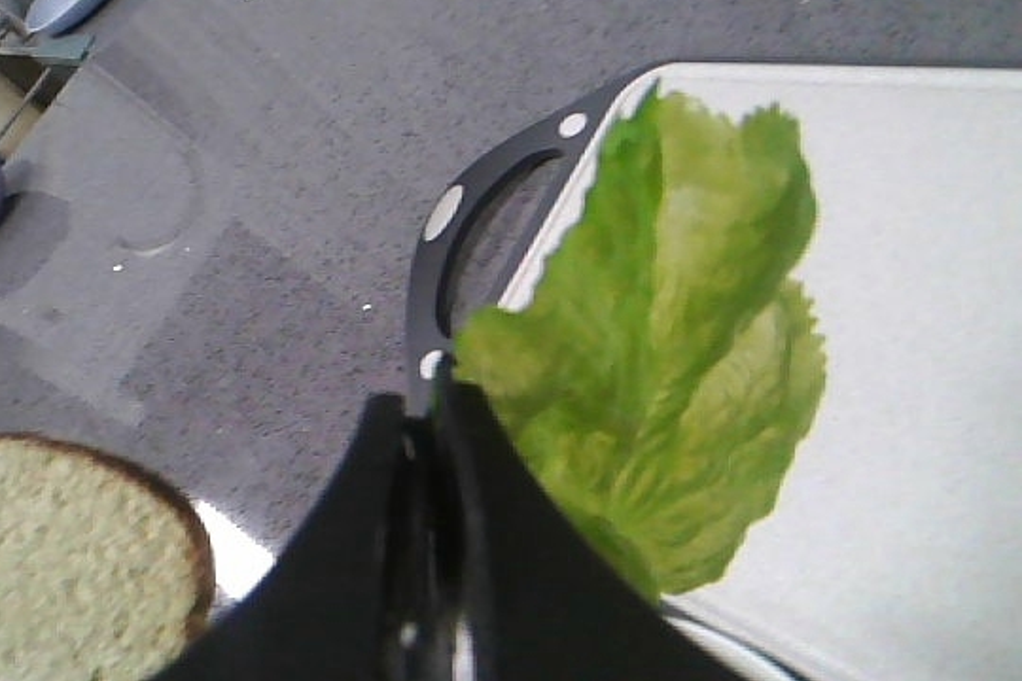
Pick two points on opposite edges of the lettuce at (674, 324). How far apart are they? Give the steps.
Actual span ≈ 4.9 cm
Opposite edges: (564, 241), (809, 425)
Span in the image = √((809 − 564)² + (425 − 241)²) = 306 px
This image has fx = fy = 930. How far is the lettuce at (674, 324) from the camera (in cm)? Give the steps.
Depth = focal length × actual span / span in the image = 930 × 4.9 / 306 = 14.9 cm
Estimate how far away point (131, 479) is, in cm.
28.8
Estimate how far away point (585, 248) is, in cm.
14.9
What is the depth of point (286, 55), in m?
0.797
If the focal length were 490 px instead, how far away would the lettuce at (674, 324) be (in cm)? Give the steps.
Depth = focal length × actual span / span in the image = 490 × 4.9 / 306 = 7.8 cm
